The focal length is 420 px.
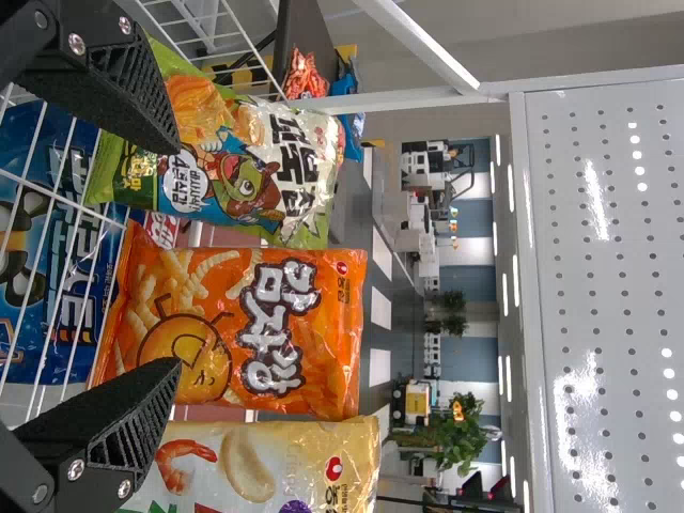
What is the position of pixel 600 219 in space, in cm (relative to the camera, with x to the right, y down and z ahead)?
(22.6, -3.1, 37.4)

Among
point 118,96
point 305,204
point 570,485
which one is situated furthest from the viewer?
point 305,204

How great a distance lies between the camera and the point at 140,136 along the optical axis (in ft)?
0.45

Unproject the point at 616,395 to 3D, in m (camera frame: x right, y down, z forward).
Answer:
(0.216, 0.114, 0.335)

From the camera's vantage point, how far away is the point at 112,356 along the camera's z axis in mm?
362

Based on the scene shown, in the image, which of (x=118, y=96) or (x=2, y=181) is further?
(x=2, y=181)

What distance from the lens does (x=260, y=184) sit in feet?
1.28

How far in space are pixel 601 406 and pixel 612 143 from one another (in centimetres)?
23.7

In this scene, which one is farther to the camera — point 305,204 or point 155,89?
point 305,204

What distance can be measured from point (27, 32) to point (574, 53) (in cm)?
214.2

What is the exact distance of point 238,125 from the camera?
387 millimetres

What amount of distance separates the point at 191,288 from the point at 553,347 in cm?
30.9

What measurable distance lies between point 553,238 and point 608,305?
7.2cm

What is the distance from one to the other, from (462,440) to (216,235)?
661.0 centimetres

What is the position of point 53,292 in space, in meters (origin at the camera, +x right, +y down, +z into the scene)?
(-0.260, 0.034, 0.371)

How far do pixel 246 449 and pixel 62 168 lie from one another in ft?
0.98

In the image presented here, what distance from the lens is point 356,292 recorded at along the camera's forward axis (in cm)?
41.2

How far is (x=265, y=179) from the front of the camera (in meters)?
0.40

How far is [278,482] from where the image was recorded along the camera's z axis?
324 millimetres

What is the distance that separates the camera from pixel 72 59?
3.80 inches

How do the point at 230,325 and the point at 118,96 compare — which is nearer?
the point at 118,96

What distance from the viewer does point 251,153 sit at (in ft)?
1.27

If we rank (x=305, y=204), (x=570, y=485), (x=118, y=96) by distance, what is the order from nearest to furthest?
(x=118, y=96) < (x=570, y=485) < (x=305, y=204)
